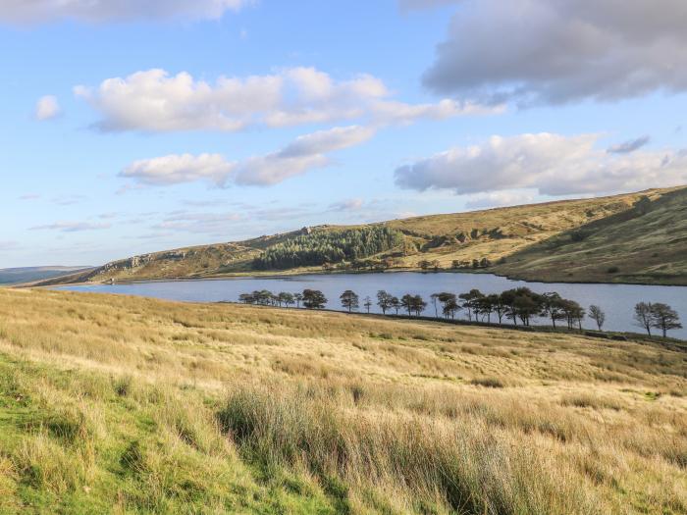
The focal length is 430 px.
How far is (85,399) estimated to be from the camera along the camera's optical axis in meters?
8.13

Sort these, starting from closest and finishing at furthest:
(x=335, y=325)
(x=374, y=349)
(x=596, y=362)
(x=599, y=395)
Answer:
1. (x=599, y=395)
2. (x=374, y=349)
3. (x=596, y=362)
4. (x=335, y=325)

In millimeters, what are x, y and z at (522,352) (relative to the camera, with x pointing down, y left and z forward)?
(8833, -16620, 39875)

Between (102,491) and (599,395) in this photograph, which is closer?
(102,491)

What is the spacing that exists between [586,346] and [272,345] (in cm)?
4092

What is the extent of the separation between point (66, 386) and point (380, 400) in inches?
318

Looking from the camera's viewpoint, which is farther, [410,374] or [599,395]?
[410,374]

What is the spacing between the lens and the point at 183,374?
1541cm

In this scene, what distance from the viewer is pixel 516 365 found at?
3334 cm

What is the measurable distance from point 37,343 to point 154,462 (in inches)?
530

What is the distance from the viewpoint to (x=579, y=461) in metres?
8.17

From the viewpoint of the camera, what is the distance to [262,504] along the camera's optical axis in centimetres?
528

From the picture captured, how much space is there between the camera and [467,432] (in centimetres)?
776

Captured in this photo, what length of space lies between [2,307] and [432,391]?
26626mm

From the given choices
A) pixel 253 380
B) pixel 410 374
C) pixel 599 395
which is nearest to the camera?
pixel 253 380

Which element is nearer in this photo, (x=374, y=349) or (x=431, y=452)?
(x=431, y=452)

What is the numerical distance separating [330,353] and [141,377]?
17714mm

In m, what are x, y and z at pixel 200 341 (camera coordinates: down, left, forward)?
(5.24, 8.86, 26.67)

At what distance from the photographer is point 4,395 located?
808 centimetres

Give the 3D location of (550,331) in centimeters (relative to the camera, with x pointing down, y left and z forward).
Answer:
(1330, -3732, 7762)

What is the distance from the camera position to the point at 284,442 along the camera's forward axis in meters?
7.35

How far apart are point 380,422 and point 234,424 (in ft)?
9.31

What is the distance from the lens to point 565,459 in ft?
25.9
